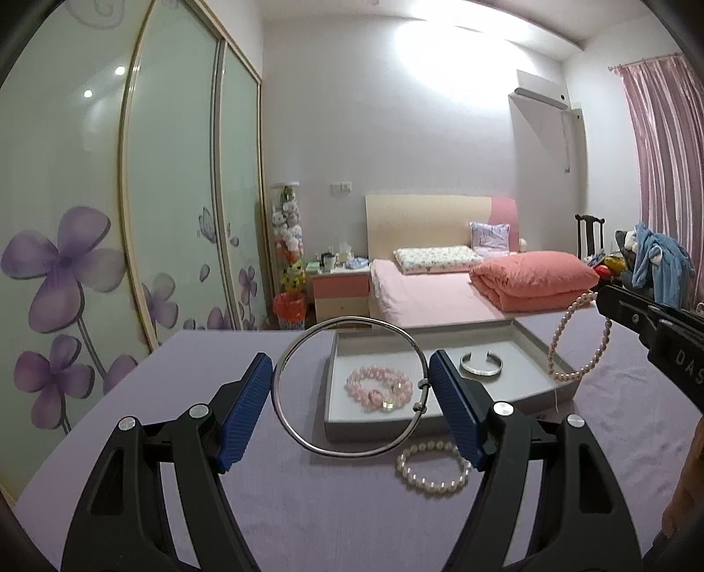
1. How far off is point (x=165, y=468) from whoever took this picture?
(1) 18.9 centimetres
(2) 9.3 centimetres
1
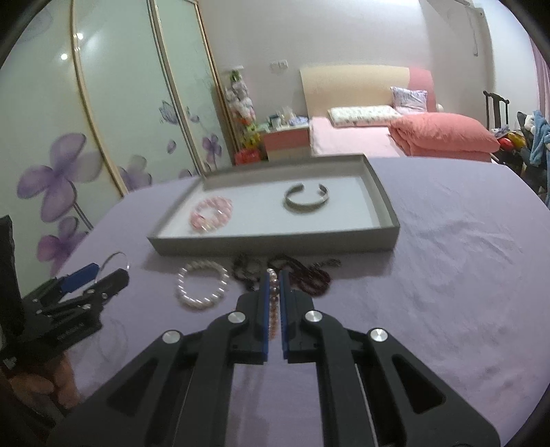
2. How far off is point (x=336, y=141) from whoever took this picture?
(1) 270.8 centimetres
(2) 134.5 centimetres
2
